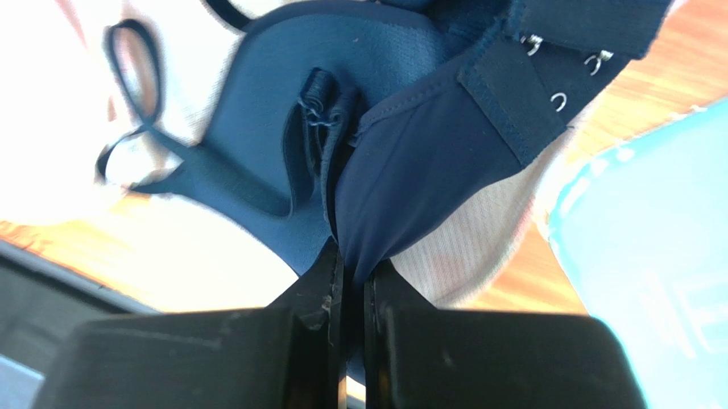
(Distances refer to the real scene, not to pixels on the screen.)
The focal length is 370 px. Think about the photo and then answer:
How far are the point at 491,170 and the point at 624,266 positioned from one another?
0.296 feet

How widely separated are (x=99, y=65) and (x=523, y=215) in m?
0.203

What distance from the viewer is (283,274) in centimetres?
20.2

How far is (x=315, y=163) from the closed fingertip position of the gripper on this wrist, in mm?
38

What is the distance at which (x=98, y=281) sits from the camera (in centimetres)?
25.3

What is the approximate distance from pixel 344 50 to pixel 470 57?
1.78 inches

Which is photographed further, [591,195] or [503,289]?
[503,289]

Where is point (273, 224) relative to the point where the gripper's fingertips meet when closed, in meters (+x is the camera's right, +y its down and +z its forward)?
(-0.035, -0.008, 0.006)

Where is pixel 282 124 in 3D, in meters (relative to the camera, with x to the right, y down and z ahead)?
(-0.029, -0.030, 0.138)

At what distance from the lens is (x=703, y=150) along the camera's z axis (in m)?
0.124

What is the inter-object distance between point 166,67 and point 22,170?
13.5 cm

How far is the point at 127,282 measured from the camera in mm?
244

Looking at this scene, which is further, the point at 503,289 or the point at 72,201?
the point at 72,201

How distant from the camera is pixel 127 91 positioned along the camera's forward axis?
0.172m

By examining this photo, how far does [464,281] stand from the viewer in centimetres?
17.1

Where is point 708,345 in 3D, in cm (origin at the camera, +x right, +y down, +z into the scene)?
(14.8, 6.0, 15.4)

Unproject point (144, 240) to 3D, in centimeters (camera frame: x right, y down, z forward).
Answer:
(-13.0, 2.3, 22.1)

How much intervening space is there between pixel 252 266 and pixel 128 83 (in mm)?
110

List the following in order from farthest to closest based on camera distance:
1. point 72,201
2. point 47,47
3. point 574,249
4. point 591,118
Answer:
point 72,201
point 47,47
point 574,249
point 591,118

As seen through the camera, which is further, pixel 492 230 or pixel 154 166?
pixel 154 166

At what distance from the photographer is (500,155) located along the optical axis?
0.334ft

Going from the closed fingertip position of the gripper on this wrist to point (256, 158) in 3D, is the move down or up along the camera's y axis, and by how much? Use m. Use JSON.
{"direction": "up", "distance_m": 0.036}

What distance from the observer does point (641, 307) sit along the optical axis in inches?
6.09

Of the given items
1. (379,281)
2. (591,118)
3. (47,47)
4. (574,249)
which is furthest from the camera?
(47,47)

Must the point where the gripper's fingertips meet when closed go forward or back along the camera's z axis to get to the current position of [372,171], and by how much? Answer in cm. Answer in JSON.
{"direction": "back", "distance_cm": 4.6}

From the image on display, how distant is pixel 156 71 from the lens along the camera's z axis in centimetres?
16.5
